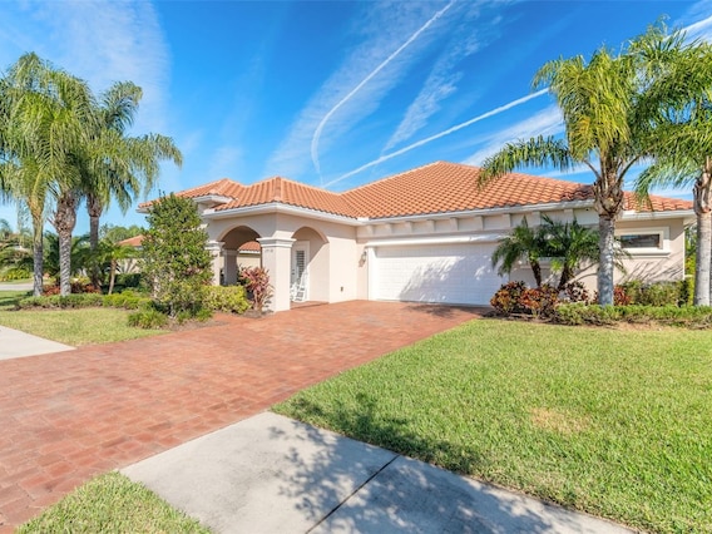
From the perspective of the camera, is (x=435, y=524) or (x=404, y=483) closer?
(x=435, y=524)

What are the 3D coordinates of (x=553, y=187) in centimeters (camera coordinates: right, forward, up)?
(762, 1475, 309)

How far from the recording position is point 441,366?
21.7 feet

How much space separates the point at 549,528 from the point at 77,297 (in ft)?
56.4

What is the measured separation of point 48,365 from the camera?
667 cm

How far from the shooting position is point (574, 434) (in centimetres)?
409

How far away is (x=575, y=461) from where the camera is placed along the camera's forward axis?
11.6 feet

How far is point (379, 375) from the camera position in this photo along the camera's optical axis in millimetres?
6203

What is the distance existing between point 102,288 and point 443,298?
17.7m

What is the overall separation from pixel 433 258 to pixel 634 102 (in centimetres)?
829

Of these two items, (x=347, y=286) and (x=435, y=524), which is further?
(x=347, y=286)

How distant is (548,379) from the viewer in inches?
234

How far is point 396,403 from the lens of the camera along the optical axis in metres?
4.97

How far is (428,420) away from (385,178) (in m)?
18.6

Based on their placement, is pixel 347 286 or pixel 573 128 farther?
pixel 347 286

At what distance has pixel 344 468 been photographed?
3.48 metres

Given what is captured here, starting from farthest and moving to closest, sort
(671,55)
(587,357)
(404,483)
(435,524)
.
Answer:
(671,55) → (587,357) → (404,483) → (435,524)

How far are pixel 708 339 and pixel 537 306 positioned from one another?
12.2 feet

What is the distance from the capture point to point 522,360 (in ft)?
23.0

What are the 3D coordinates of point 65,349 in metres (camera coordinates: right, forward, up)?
(-6.42, 7.90, -1.81)

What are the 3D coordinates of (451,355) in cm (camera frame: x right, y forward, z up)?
(187, 740, -174)

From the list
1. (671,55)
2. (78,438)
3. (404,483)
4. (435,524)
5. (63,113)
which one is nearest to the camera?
(435,524)

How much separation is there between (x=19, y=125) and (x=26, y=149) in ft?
2.65
